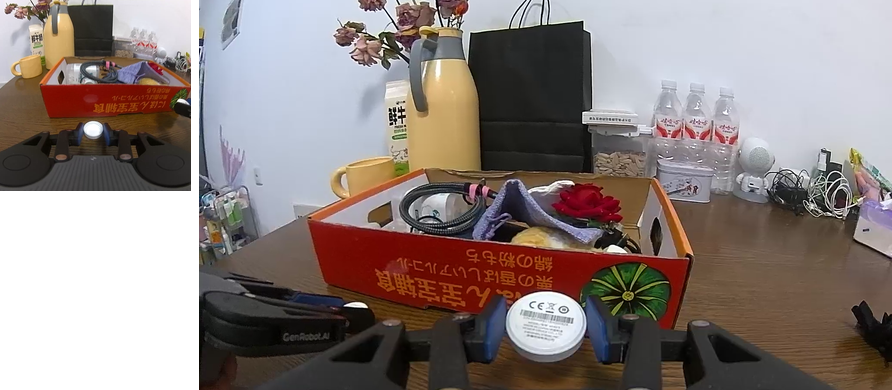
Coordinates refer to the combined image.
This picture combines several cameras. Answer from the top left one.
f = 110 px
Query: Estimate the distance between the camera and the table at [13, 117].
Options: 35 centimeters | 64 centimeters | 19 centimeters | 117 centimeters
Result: 19 centimeters
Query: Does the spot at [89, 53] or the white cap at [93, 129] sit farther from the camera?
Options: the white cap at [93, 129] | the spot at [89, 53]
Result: the spot at [89, 53]
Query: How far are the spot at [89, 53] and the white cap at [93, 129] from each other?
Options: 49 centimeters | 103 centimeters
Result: 49 centimeters
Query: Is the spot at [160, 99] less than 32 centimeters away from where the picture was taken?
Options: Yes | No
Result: Yes
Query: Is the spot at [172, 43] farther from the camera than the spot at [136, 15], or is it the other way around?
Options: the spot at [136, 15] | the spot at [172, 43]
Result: the spot at [172, 43]
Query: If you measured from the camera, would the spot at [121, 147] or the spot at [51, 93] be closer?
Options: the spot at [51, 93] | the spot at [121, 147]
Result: the spot at [121, 147]
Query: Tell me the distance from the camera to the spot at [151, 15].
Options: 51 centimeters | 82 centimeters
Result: 51 centimeters
